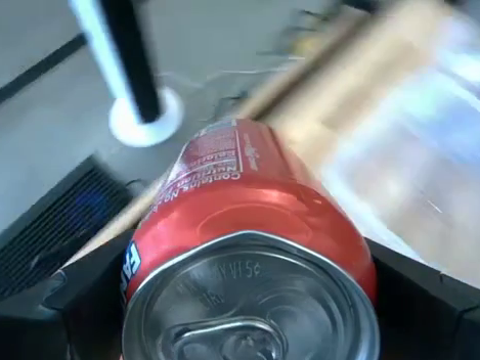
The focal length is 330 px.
Q1. Distance from the end of the fingers to the red can located at (249, 235), please. (Unit: millimetres) Answer in JSON.
A1. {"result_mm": 41}

